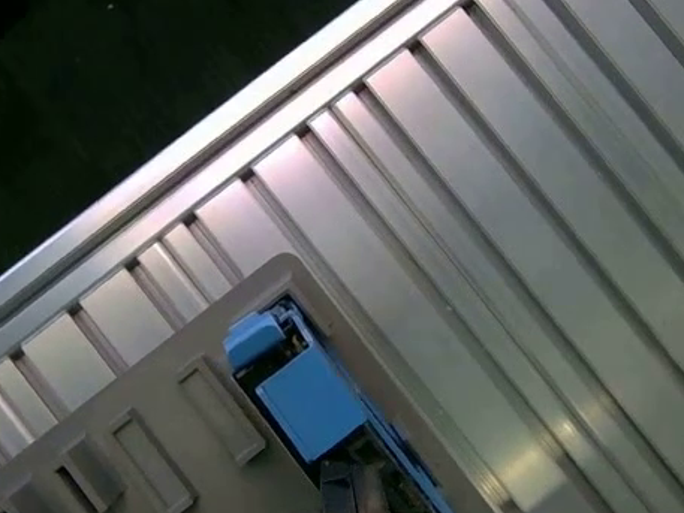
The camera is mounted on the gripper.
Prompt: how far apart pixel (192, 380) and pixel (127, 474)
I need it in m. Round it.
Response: 0.06 m.

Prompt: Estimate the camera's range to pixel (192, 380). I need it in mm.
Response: 304 mm.

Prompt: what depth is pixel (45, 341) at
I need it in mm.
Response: 314 mm.

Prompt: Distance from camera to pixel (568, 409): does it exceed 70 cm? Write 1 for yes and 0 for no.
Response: 0

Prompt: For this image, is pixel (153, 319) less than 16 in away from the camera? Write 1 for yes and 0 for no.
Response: 1

